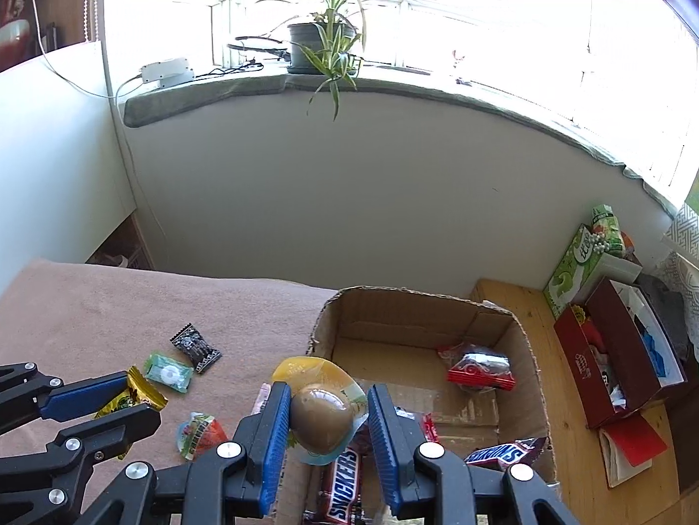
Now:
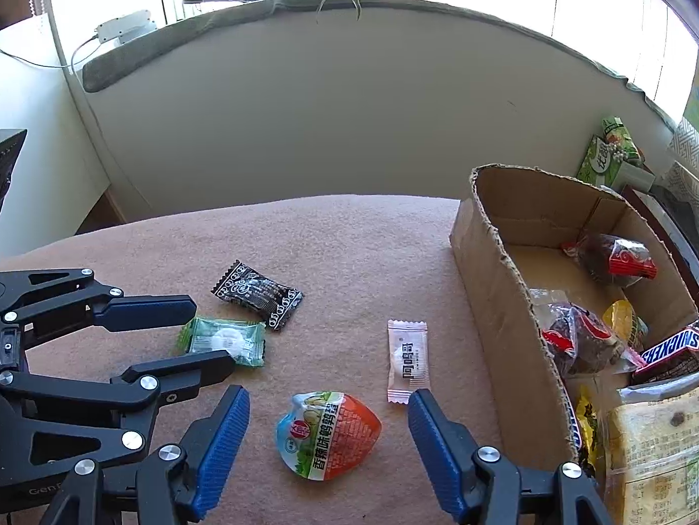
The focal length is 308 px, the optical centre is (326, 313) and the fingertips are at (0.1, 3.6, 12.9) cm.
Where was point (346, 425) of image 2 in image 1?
[208, 434]
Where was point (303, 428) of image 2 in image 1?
[189, 430]
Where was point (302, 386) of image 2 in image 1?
[202, 408]
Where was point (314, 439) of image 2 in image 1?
[192, 437]
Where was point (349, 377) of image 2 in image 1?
[228, 411]
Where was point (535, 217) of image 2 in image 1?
[408, 325]
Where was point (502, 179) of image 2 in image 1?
[368, 297]
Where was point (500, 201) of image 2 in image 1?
[371, 312]
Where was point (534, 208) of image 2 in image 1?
[407, 318]
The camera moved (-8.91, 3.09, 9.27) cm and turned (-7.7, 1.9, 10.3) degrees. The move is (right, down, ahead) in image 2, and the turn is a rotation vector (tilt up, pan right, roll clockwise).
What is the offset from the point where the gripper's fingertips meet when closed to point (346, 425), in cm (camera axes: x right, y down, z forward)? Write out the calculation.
Same point in image 1: (208, 434)
Lens distortion: too large to triangulate
Depth by eye ≈ 12.3 cm
Right of the camera ≈ 0.8 cm
Down from the camera ≈ 4.7 cm
Offset = (right, down, depth) - fingertips = (0.8, 4.7, 12.3) - (0.1, 3.6, 12.9) = (0.7, 1.1, -0.6) cm
If I closed now, would that point be between the fingertips? yes
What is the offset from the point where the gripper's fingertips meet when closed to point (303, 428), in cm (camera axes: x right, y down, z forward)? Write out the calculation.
Same point in image 1: (189, 430)
Lens distortion: too large to triangulate
Depth by eye ≈ 12.5 cm
Right of the camera ≈ -1.0 cm
Down from the camera ≈ 4.9 cm
Offset = (right, down, depth) - fingertips = (-1.0, 4.9, 12.5) - (0.1, 3.6, 12.9) = (-1.1, 1.3, -0.4) cm
If I closed now, would that point be between the fingertips? maybe
